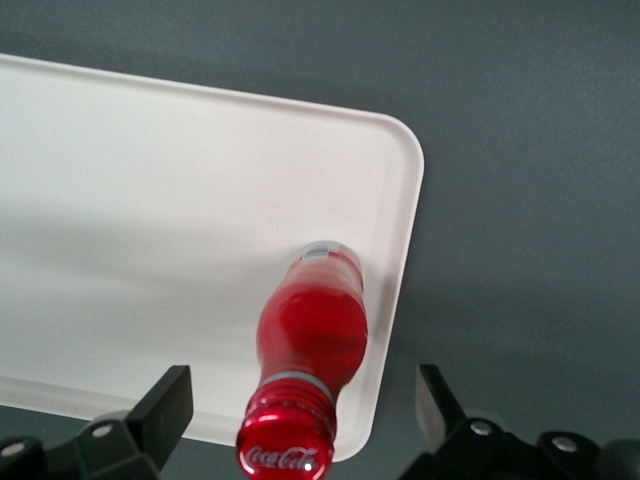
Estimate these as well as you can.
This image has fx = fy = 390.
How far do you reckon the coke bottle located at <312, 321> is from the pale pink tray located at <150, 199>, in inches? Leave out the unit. 7.5
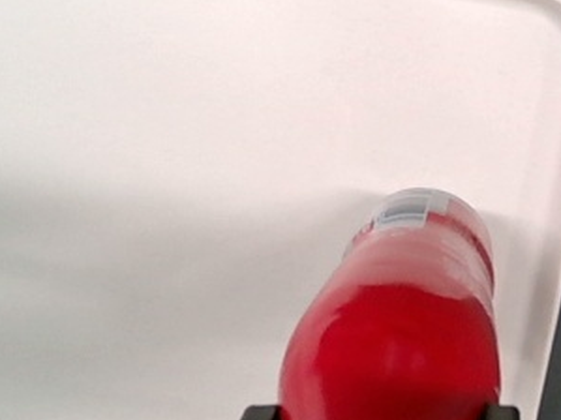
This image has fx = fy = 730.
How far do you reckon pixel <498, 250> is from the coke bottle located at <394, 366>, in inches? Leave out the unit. 7.3
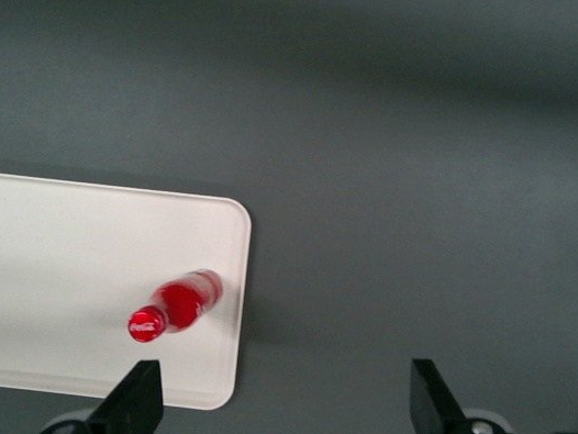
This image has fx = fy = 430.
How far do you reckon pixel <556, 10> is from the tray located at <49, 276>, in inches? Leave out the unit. 29.0
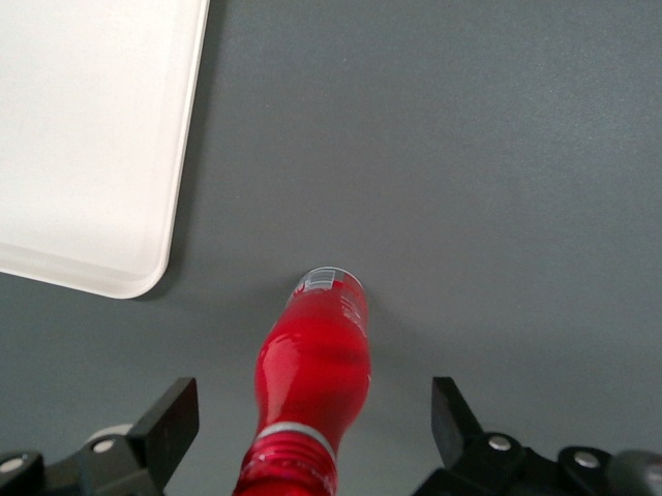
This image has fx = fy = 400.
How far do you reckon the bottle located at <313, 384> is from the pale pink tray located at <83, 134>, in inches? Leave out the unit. 9.6
